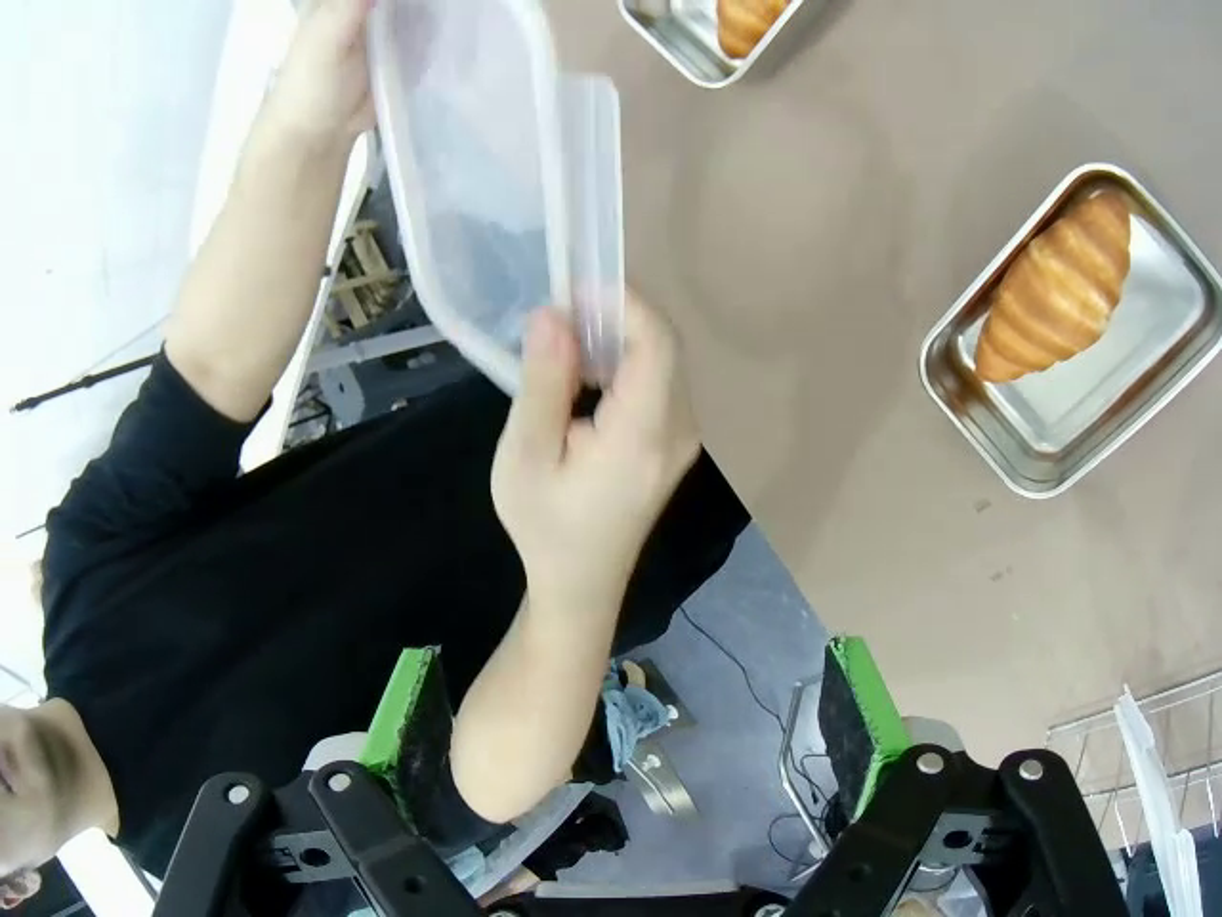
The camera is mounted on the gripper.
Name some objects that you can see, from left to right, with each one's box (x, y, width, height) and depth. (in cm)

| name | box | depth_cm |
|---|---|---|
| blue cloth | [601, 665, 69, 109] | 209.7 |
| silver metal tray | [920, 164, 302, 335] | 39.8 |
| brown croissant | [976, 191, 154, 191] | 32.3 |

